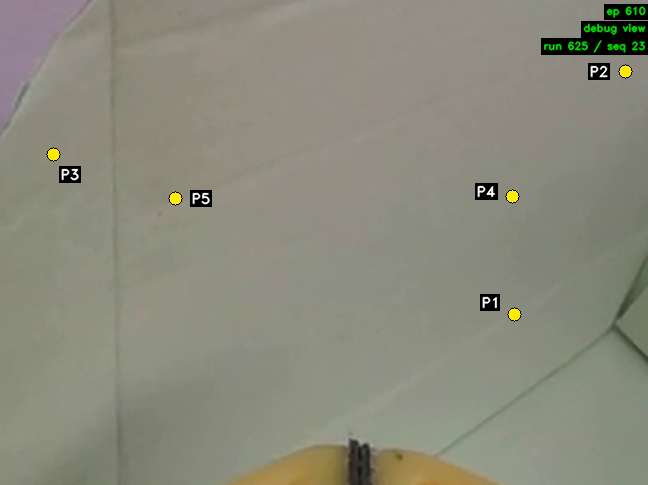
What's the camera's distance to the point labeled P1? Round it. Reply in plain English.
It's 19 cm away.
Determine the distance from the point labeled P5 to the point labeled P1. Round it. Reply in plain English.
Approximately 11 cm.
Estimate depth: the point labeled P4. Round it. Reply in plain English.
I'd say 15 cm.
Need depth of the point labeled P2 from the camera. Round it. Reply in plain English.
Looks like 15 cm.
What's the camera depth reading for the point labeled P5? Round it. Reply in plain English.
Estimated at 9 cm.
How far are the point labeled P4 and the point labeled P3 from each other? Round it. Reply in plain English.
I'd say 9 cm.
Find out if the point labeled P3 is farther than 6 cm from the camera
Yes.
